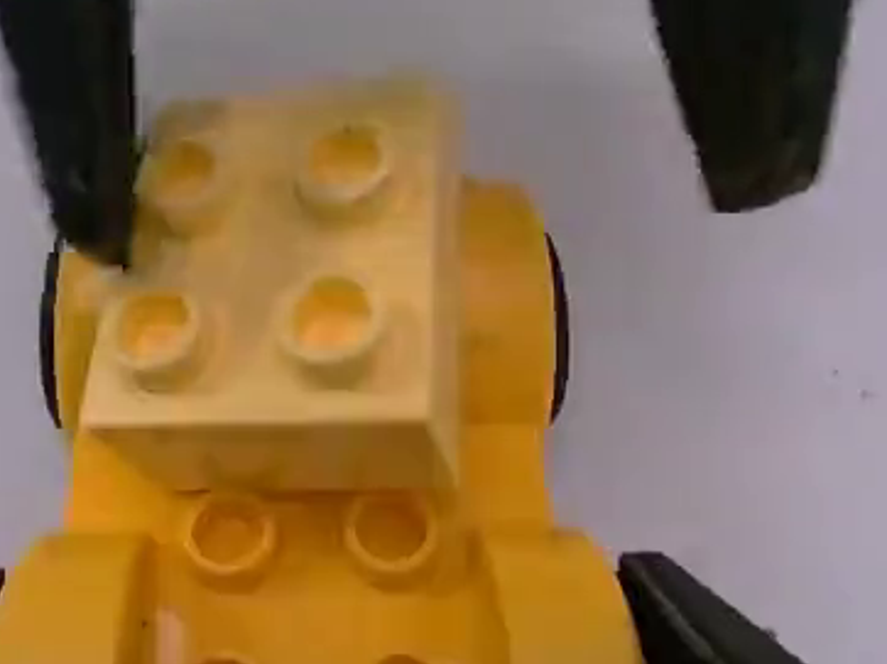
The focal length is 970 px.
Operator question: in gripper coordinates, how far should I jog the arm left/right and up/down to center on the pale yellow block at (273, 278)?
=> left: 0.4 centimetres, up: 3.1 centimetres
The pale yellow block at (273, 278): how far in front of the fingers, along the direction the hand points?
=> 1.2 centimetres
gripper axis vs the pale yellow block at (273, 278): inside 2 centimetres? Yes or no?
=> no
